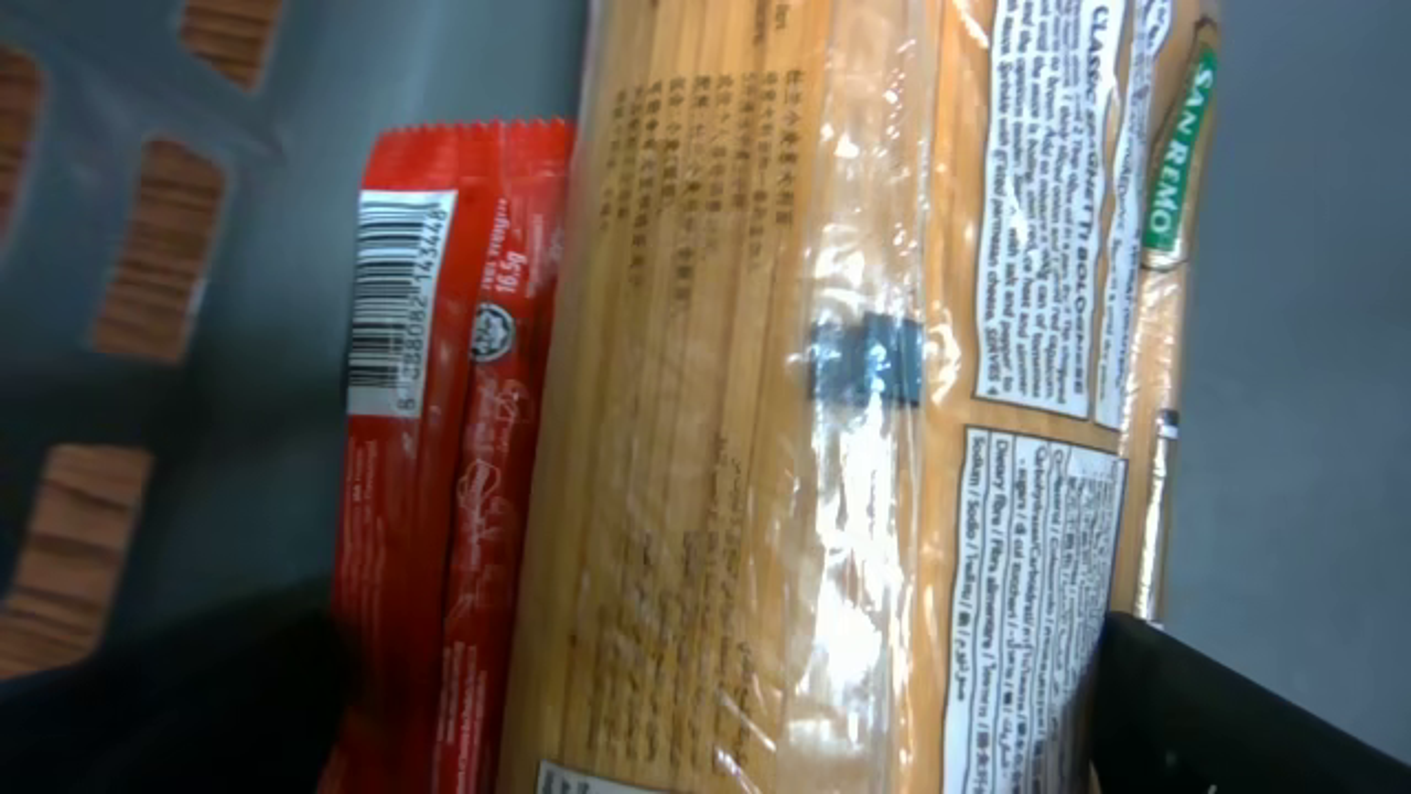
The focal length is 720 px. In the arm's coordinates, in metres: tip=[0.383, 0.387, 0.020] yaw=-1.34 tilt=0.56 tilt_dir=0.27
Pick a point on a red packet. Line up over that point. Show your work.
Red packet: pixel (536, 144)
Where the gripper would land: (700, 652)
Offset right in the picture ≈ -0.022 m
Offset up in the picture ≈ 0.065 m
Picture right, in the arm's axes = (cos(yaw), sin(yaw)) = (cos(-1.34), sin(-1.34)) = (0.229, -0.973)
Picture up, in the arm's axes = (-sin(yaw), cos(yaw)) = (0.973, 0.229)
Move = offset right × picture right + offset up × picture up = -0.022 × (0.229, -0.973) + 0.065 × (0.973, 0.229) = (0.058, 0.036) m
Target = tip + move = (0.383, 0.387) + (0.058, 0.036) = (0.441, 0.423) m
Distance to move = √(0.058² + 0.036²) = 0.068 m
Lined up already (within 0.02 m)? 0.068 ≥ 0.02, so no
